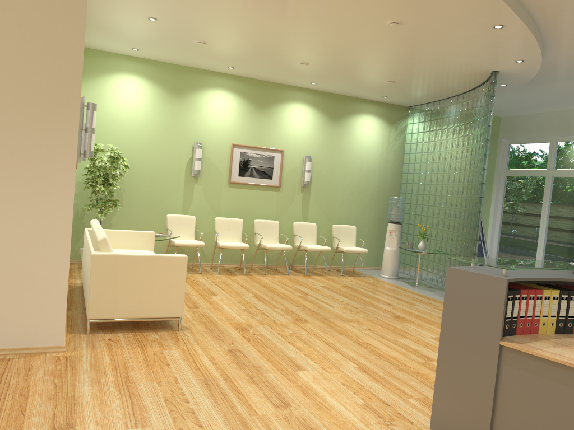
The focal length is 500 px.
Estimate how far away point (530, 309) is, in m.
3.192
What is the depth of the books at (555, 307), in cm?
328.0
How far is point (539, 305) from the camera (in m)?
3.207
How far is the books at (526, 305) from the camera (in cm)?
319.3
